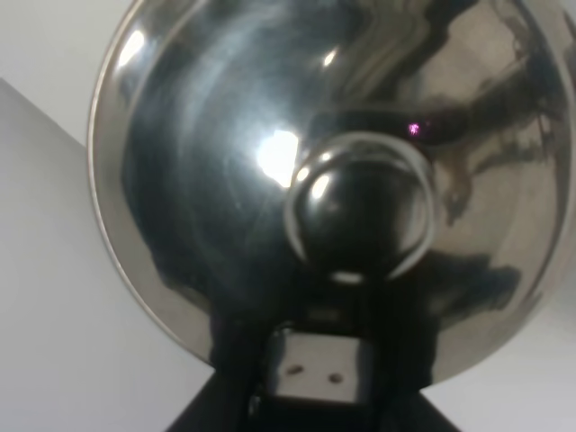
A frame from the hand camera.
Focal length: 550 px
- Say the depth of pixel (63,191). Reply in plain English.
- Around 16.3 inches.
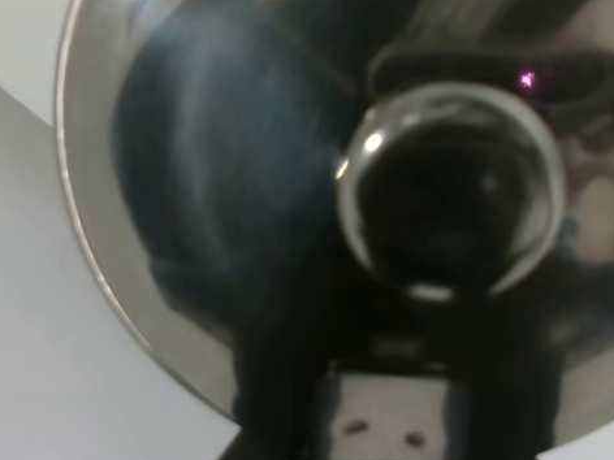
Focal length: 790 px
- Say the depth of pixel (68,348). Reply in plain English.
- Around 13.3 inches.
